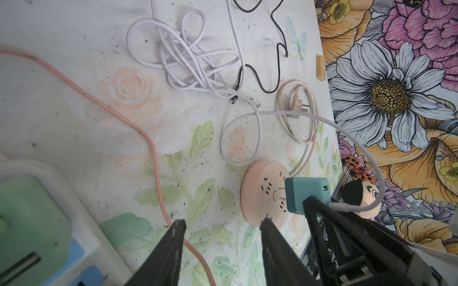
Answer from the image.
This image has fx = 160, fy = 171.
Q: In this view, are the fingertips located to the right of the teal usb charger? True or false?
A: False.
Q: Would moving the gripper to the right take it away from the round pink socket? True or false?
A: False.
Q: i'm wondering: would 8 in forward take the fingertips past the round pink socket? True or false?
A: True.
